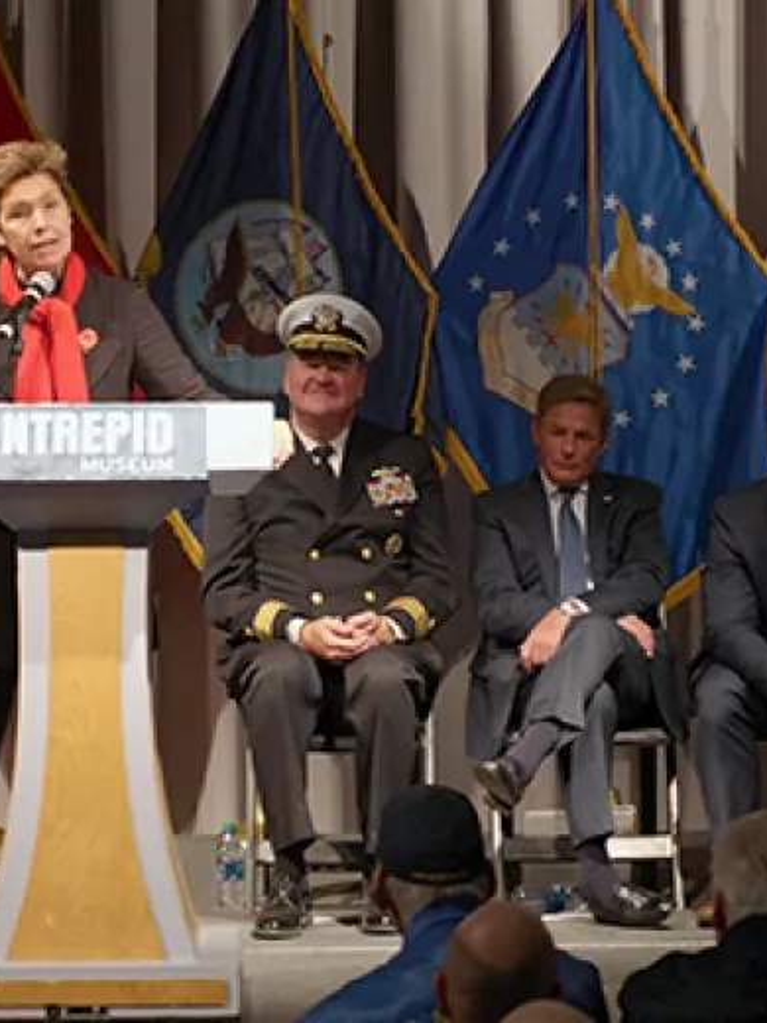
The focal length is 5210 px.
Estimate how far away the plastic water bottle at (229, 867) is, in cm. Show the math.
Edges: (232, 821), (231, 912)
Physical size: about 20.7 cm
Size in the image = sqrt((232 - 231)^2 + (912 - 821)^2) = 91 px
Distance = focal length * physical size / size in the image = 5210 * 20.7 / 91 = 1185.1 cm
